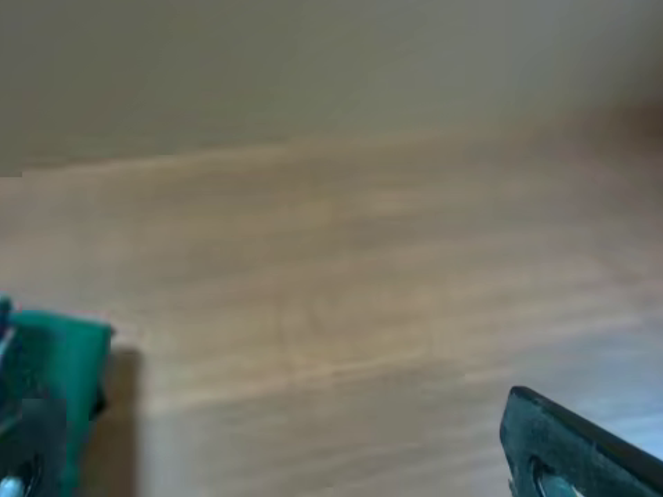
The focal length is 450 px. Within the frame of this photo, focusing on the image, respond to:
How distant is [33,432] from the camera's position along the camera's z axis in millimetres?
78

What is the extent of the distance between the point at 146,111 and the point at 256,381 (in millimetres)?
384

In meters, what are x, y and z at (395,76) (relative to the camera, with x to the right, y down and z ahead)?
(0.086, -0.237, 0.631)

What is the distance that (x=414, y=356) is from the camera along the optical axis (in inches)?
16.42

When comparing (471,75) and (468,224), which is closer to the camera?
(468,224)

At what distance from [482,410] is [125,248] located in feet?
1.290

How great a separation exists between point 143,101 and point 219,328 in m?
0.323

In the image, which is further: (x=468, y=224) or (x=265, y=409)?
(x=468, y=224)

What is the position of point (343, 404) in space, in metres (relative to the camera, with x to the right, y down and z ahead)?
(0.010, 0.131, 0.378)

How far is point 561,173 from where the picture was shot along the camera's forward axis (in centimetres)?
64.1

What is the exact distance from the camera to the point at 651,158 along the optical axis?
2.232 feet

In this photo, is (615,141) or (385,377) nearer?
(385,377)

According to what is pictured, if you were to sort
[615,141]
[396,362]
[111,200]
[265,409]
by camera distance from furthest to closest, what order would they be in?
[615,141]
[111,200]
[396,362]
[265,409]

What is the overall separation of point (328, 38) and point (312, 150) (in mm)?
148

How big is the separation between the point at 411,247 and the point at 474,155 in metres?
0.222

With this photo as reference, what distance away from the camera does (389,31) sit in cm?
58.1

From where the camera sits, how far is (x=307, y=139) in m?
0.661

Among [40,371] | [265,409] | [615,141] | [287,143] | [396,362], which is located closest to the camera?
[40,371]

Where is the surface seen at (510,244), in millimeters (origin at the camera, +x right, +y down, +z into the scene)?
(202, -5, 532)

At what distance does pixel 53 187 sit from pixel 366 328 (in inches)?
17.22

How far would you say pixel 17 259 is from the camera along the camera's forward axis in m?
0.460

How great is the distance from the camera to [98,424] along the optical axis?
0.345 meters

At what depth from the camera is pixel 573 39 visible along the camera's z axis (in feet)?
2.202
